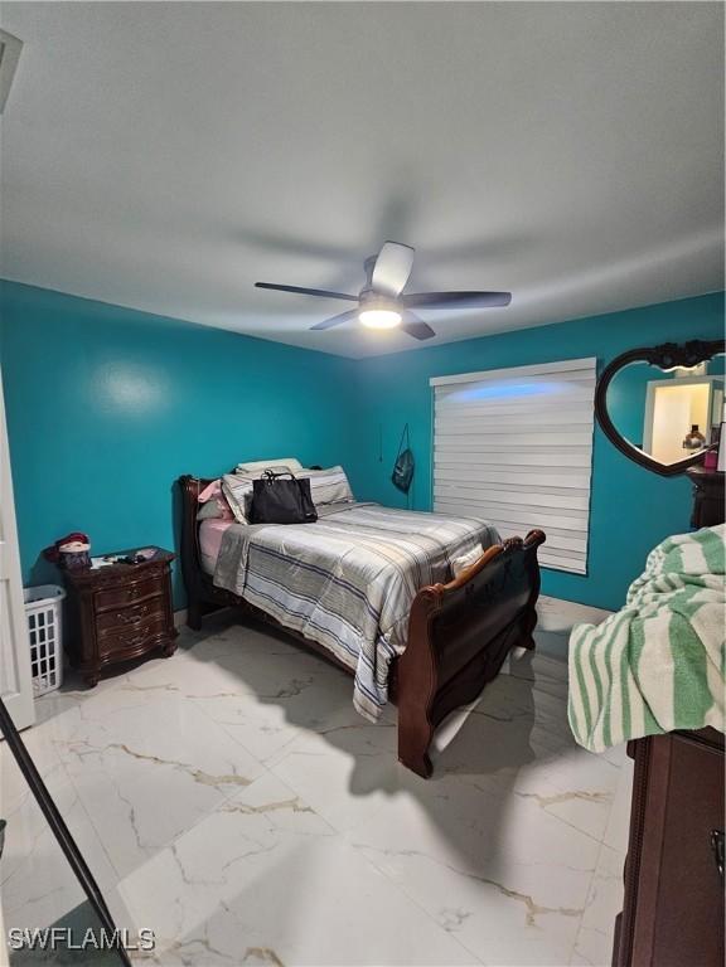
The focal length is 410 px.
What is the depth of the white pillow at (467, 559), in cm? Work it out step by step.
Opposite edges: (451, 571), (483, 547)
Real size ~ 22.5 cm
Size in pixels = sqrt((483 - 451)**2 + (571 - 547)**2) = 40 px
Depth = focal length * real size / size in pixels = 410 * 22.5 / 40 = 230.6 cm
